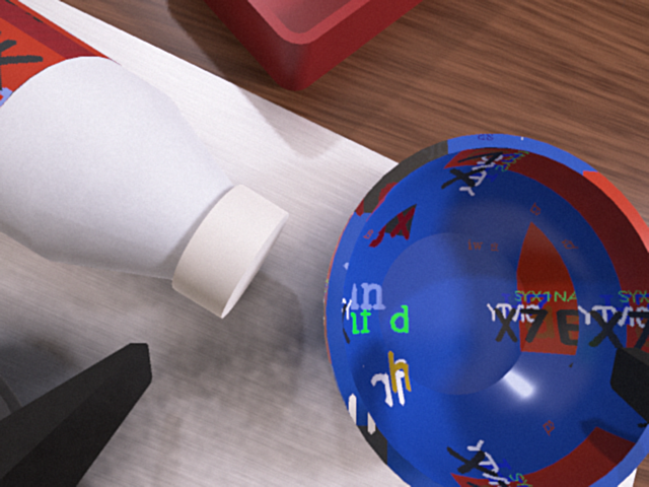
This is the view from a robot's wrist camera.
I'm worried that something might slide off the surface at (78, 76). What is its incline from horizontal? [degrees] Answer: 30°.
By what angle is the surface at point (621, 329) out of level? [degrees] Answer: 75°.
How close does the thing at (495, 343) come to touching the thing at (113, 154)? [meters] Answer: 0.014 meters.
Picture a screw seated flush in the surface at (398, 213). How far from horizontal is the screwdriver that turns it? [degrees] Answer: 40°.
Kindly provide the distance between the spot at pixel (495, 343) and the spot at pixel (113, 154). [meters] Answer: 0.117 meters.
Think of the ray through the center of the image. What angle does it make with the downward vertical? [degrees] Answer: 12°.
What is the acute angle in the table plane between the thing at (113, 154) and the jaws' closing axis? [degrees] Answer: 31°.
